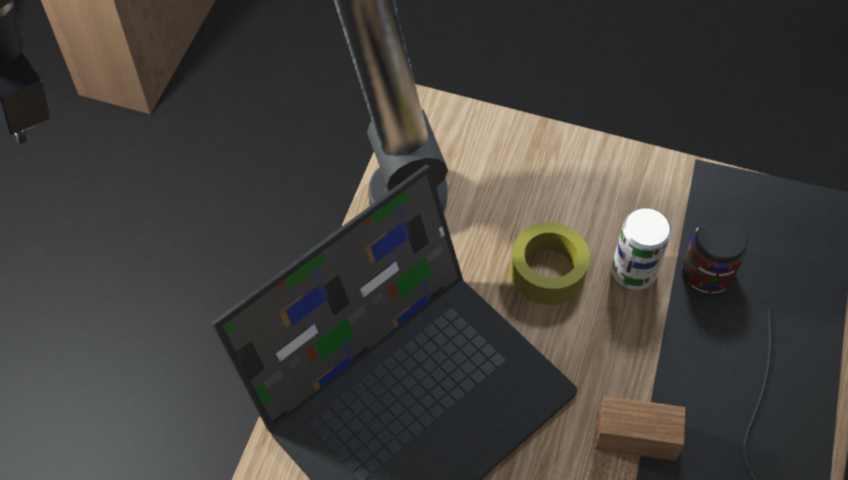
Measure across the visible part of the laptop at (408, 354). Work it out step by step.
True span ≈ 35.0 cm
Edges: (282, 447), (483, 300)
Span in the image = sqrt((483 - 282)^2 + (447 - 300)^2) = 249 px
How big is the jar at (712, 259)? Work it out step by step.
True span ≈ 11.1 cm
Edges: (699, 289), (730, 219)
Span in the image = sqrt((730 - 699)^2 + (289 - 219)^2) = 77 px
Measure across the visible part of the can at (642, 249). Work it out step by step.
True span ≈ 6.2 cm
Edges: (618, 241), (662, 256)
Span in the image = sqrt((662 - 618)^2 + (256 - 241)^2) = 46 px
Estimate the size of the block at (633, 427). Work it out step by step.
True span ≈ 11.1 cm
Edges: (597, 422), (683, 434)
Span in the image = sqrt((683 - 597)^2 + (434 - 422)^2) = 87 px
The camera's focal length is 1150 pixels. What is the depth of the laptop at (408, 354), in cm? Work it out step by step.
Depth = focal length * true span / span in the image = 1150 * 35.0 / 249 = 161.6 cm
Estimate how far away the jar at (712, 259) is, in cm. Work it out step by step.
Depth = focal length * true span / span in the image = 1150 * 11.1 / 77 = 165.8 cm
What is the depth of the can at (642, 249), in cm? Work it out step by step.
Depth = focal length * true span / span in the image = 1150 * 6.2 / 46 = 155.0 cm
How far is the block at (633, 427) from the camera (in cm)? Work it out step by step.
Depth = focal length * true span / span in the image = 1150 * 11.1 / 87 = 146.7 cm
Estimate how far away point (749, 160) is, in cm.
254.2
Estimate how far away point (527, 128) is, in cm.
181.9
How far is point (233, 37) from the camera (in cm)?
272.7
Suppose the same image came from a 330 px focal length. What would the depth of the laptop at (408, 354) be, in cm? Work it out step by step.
Depth = focal length * true span / span in the image = 330 * 35.0 / 249 = 46.4 cm
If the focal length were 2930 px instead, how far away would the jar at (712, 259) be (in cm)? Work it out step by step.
Depth = focal length * true span / span in the image = 2930 * 11.1 / 77 = 422.4 cm
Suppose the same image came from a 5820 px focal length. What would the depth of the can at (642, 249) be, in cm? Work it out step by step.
Depth = focal length * true span / span in the image = 5820 * 6.2 / 46 = 784.4 cm
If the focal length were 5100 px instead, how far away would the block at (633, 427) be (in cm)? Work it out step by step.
Depth = focal length * true span / span in the image = 5100 * 11.1 / 87 = 650.7 cm
